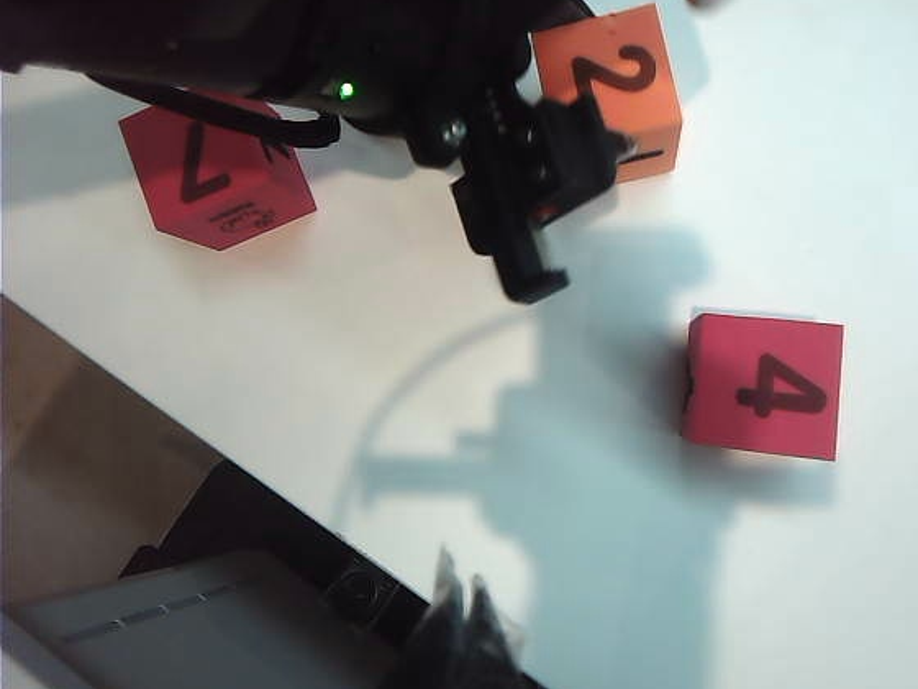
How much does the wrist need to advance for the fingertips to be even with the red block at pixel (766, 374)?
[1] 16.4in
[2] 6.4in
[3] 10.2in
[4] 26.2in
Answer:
2
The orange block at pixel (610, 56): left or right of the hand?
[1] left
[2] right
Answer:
2
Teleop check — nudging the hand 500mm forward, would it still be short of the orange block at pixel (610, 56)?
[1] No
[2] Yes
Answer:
1
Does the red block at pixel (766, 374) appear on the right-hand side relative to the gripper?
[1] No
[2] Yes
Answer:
2
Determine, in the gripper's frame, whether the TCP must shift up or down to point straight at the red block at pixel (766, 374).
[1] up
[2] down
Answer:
2
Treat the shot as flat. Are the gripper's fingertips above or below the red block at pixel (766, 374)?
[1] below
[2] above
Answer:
1
